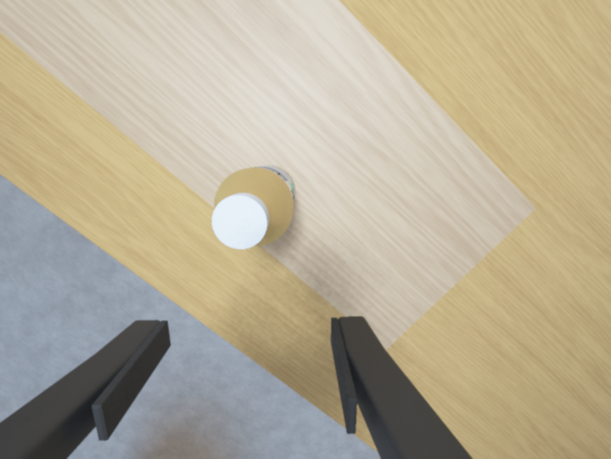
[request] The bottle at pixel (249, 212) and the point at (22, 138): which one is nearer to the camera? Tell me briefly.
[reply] The bottle at pixel (249, 212) sits closer.
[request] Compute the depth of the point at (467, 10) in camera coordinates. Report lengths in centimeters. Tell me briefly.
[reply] About 29cm.
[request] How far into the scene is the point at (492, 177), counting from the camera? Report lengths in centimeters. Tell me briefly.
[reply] That's 33cm.
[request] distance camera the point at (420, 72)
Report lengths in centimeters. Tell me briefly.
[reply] Looks like 30cm.
